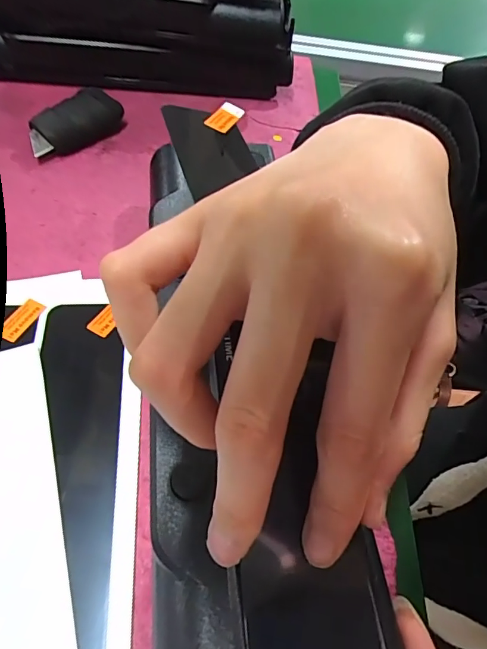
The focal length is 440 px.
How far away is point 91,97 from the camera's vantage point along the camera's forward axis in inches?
10.99

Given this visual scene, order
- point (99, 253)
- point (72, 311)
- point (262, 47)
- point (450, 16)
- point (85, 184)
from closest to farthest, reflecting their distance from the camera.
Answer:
point (72, 311) → point (99, 253) → point (85, 184) → point (262, 47) → point (450, 16)

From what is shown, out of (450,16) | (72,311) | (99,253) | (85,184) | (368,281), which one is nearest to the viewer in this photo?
(368,281)

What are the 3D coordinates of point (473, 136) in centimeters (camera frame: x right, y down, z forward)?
(10.4, -8.5, 19.7)

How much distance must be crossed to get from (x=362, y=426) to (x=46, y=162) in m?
0.253

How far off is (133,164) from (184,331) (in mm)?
215

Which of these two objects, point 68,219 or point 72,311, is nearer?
point 72,311

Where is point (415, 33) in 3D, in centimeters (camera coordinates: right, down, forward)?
(37.0, -62.6, 93.7)

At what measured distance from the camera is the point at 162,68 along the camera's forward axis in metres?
0.314

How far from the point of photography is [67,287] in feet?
0.688

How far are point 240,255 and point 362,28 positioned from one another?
3.539ft

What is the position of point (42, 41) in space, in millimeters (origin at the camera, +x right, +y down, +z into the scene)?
(-136, -192, 294)

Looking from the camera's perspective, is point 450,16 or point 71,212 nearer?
point 71,212

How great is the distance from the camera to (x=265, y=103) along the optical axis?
0.333 meters

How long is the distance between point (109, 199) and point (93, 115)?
6.6 cm

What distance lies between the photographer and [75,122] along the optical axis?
0.267 meters

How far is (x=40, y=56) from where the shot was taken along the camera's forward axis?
0.301 meters

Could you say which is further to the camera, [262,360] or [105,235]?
[105,235]

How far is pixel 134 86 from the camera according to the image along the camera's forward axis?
1.057 ft

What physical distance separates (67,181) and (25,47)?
11.9cm

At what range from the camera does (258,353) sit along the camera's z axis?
0.091 metres

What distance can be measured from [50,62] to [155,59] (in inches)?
2.86

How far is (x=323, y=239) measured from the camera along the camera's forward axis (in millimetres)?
90
